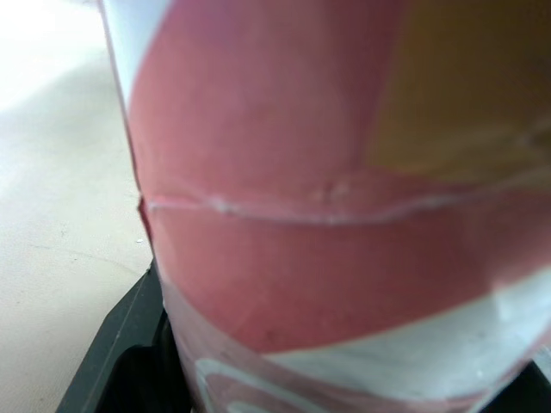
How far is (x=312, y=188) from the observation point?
6.9 cm

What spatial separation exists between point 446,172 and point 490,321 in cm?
3.1

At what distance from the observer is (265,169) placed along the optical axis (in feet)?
0.234

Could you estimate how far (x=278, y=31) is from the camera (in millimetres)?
61

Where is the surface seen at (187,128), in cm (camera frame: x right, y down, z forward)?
(-2.0, -1.7, 7.6)

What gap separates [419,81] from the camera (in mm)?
61

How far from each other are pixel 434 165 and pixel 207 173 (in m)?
0.048

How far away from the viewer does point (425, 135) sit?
0.064 meters

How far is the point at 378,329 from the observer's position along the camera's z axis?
0.062m

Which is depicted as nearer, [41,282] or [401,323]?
[401,323]

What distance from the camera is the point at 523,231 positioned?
71mm

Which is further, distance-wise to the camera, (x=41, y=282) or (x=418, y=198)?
(x=41, y=282)

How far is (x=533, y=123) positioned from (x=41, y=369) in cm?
12.2

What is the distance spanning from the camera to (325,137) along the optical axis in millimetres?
66

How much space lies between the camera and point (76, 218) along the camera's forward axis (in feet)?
0.372

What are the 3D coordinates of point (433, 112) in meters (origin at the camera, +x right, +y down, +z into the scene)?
(0.029, -0.018, 0.062)

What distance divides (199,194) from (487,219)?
6.2 centimetres

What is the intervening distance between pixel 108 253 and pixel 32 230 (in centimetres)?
2.6

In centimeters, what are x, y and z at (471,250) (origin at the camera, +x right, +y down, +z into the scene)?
(3.9, 0.9, 6.8)

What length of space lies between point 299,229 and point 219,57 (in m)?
0.037
